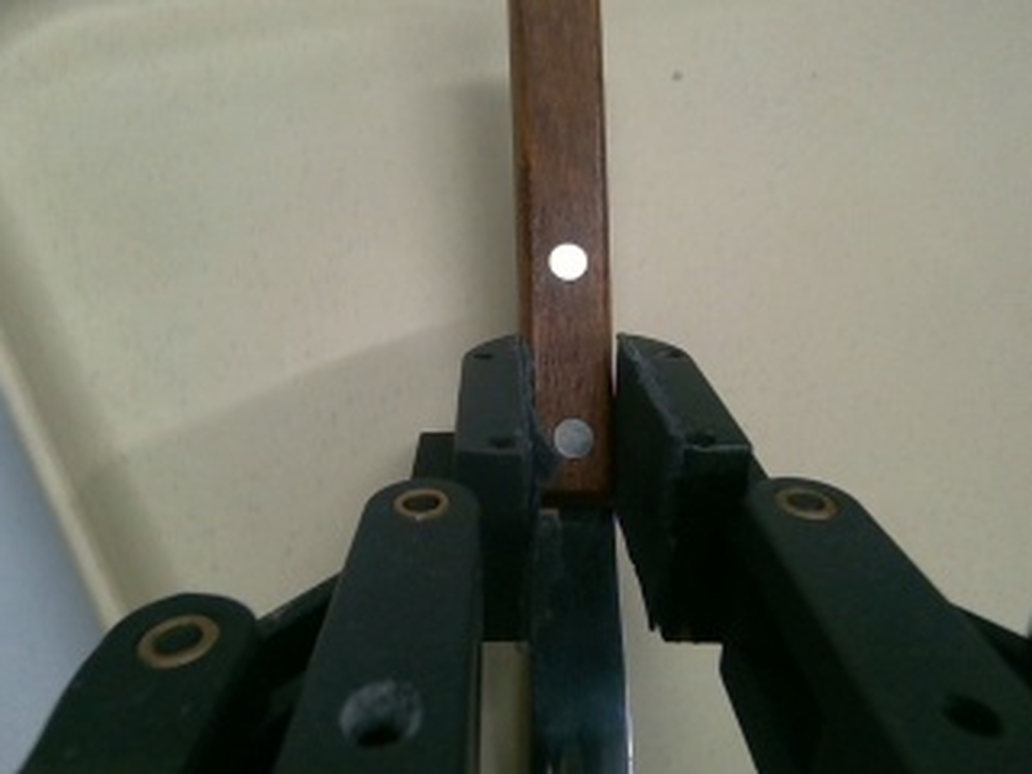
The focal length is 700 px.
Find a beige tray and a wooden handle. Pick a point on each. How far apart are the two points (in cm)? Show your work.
Beige tray: at (208, 169), depth ≈ 12.0 cm
Wooden handle: at (553, 91), depth ≈ 10.0 cm
Difference in the image plane ≈ 5.8 cm
Depth difference = 12.0 − 10.0 = 2.0 cm
Total distance = √(difference in the image plane² + depth difference²) = √(5.8² + 2.0²) = 6.1 cm
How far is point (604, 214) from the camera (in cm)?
9.9
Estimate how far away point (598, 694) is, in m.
0.09
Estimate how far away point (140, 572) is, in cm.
9.8
